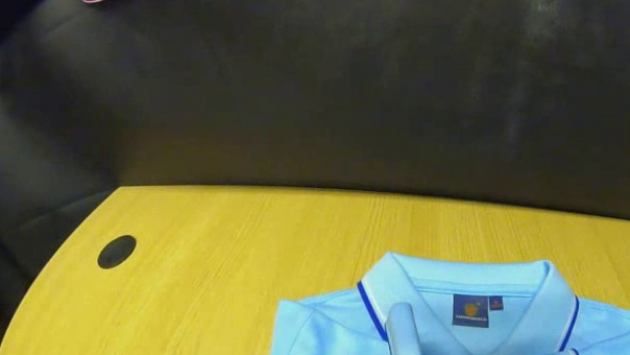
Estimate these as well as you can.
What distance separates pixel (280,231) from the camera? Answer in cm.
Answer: 30.4 cm
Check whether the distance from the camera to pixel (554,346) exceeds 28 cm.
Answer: Nope
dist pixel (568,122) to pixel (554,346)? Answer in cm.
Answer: 21.4 cm
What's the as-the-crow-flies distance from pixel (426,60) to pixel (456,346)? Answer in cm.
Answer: 24.2 cm
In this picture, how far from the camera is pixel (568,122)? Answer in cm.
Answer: 22.8 cm
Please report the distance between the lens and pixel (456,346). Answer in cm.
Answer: 16.8 cm
